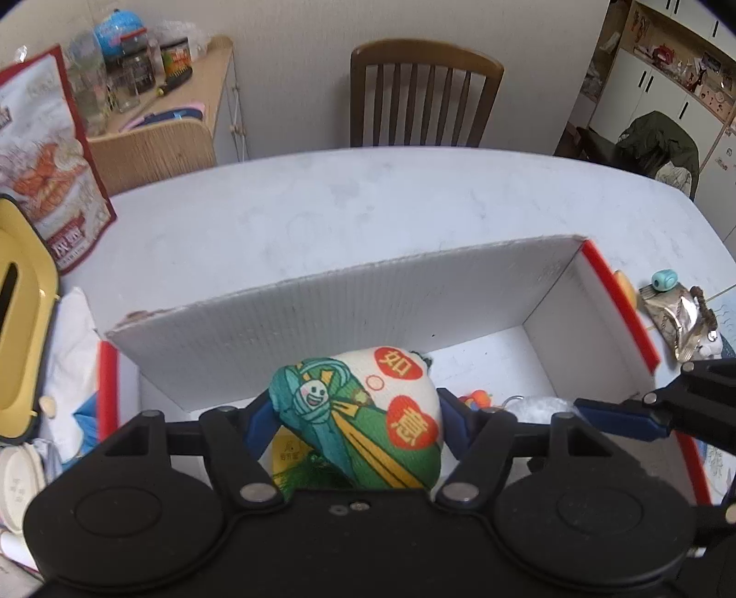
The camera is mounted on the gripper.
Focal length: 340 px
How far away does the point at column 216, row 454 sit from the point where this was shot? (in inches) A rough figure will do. 3
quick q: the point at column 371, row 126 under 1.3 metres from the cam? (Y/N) Y.
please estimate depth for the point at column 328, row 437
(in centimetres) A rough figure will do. 11
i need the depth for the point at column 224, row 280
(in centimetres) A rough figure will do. 28
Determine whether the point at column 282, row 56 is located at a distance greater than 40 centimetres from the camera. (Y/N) Y.
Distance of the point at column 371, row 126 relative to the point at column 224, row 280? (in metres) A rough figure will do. 0.91
